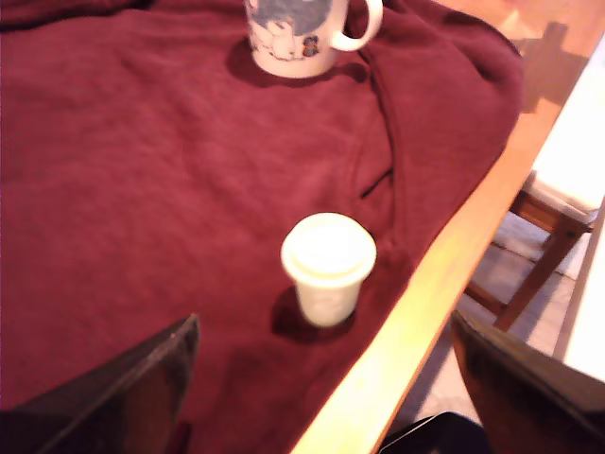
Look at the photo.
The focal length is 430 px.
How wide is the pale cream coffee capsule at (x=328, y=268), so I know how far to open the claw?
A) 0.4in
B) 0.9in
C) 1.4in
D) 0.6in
C
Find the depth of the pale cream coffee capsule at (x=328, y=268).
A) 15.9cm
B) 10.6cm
A
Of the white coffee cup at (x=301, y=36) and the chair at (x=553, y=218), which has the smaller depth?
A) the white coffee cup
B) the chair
A
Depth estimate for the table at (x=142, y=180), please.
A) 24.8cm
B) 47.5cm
A
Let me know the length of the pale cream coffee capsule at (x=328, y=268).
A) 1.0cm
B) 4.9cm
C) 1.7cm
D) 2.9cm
B
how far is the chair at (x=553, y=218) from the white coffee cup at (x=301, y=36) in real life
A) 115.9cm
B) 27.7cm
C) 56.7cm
C
